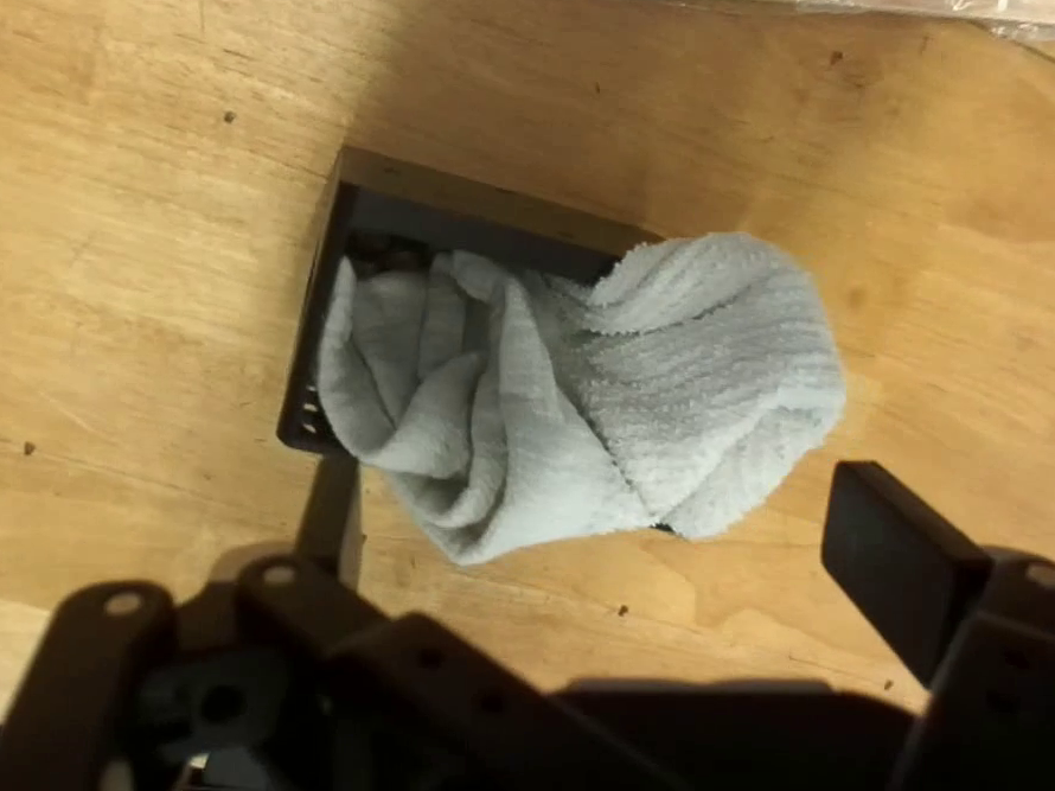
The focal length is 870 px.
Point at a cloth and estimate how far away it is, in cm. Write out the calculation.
Position in the image: (691, 387)
Edges: (324, 416), (844, 380)
Span in the image = sqrt((844 - 324)^2 + (416 - 380)^2) = 521 px
True span ≈ 14.2 cm
Depth = focal length * true span / span in the image = 870 * 14.2 / 521 = 23.7 cm
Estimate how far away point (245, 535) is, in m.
0.40
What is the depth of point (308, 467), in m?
0.40
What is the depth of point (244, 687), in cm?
11.3
